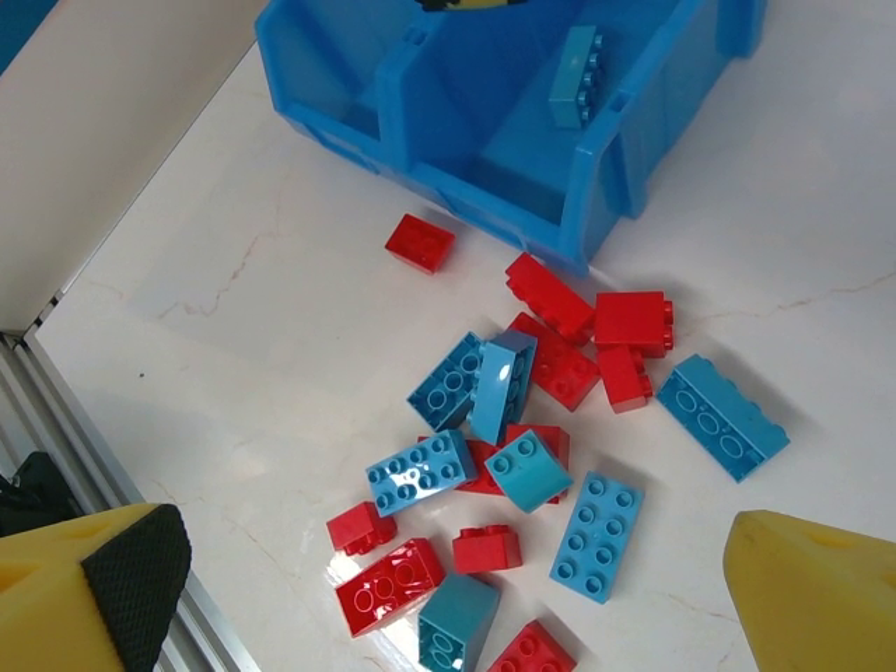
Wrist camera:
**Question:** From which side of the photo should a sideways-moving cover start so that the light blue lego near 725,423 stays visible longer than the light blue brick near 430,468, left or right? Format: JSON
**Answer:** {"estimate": "left"}

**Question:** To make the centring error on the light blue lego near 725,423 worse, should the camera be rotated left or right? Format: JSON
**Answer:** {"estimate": "left"}

